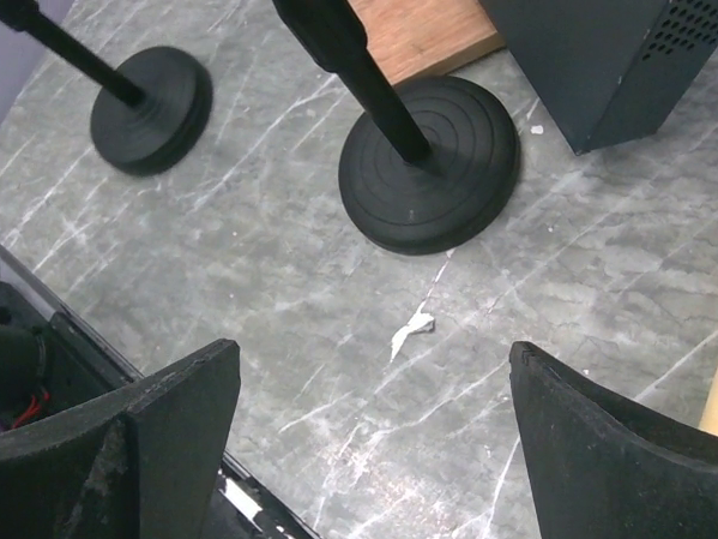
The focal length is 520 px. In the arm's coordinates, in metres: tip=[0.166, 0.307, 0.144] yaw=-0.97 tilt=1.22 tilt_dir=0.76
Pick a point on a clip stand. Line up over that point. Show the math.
Clip stand: at (429, 156)
Spot straight below the gripper: (489, 395)
Gap right in the image ≈ -0.019 m
Gap up in the image ≈ 0.130 m
Image right, in the arm's axes = (cos(yaw), sin(yaw)) = (cos(-0.97), sin(-0.97)) = (0.565, -0.825)
Image up, in the arm's axes = (-sin(yaw), cos(yaw)) = (0.825, 0.565)
Move = gap right × image right + gap up × image up = -0.019 × (0.565, -0.825) + 0.130 × (0.825, 0.565) = (0.097, 0.089) m
Goal = tip + move = (0.166, 0.307) + (0.097, 0.089) = (0.263, 0.396) m
Length of the move = √(0.097² + 0.089²) = 0.132 m
Lined up already (within 0.02 m)? 0.132 ≥ 0.02, so no
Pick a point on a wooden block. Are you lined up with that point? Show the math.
Wooden block: at (429, 35)
Spot straight below the gripper: (489, 395)
Gap right in the image ≈ -0.018 m
Gap up in the image ≈ 0.217 m
Image right, in the arm's axes = (cos(yaw), sin(yaw)) = (cos(-0.97), sin(-0.97)) = (0.565, -0.825)
Image up, in the arm's axes = (-sin(yaw), cos(yaw)) = (0.825, 0.565)
Move = gap right × image right + gap up × image up = -0.018 × (0.565, -0.825) + 0.217 × (0.825, 0.565) = (0.169, 0.137) m
Goal = tip + move = (0.166, 0.307) + (0.169, 0.137) = (0.335, 0.444) m
Length of the move = √(0.169² + 0.137²) = 0.218 m
Lined up (within 0.02 m)? 0.218 ≥ 0.02, so no
